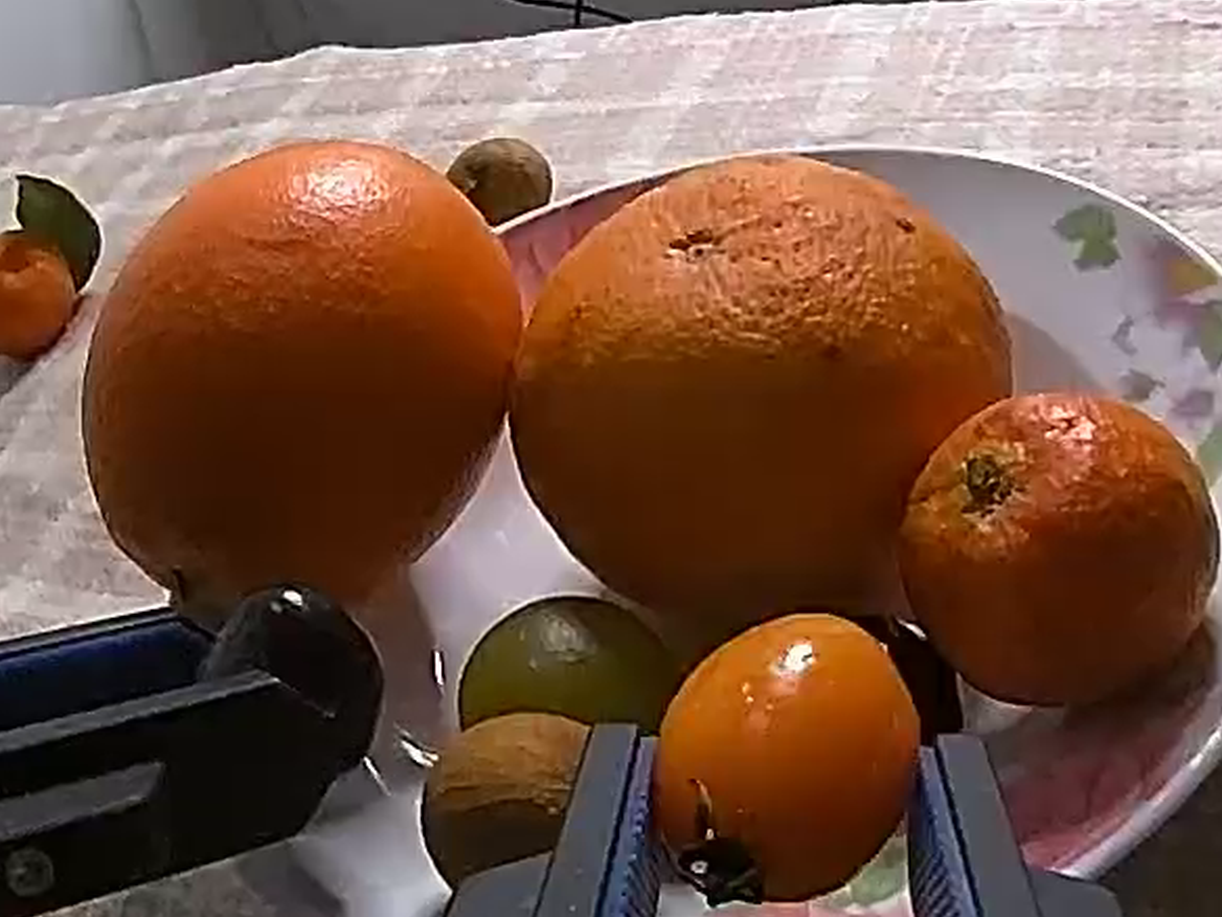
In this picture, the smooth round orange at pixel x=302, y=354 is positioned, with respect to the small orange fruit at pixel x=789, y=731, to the left.
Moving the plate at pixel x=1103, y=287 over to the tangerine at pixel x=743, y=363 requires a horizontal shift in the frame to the left.
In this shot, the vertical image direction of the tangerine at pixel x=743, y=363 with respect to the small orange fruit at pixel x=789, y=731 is up.
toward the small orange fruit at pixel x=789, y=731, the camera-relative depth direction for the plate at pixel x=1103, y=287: closer
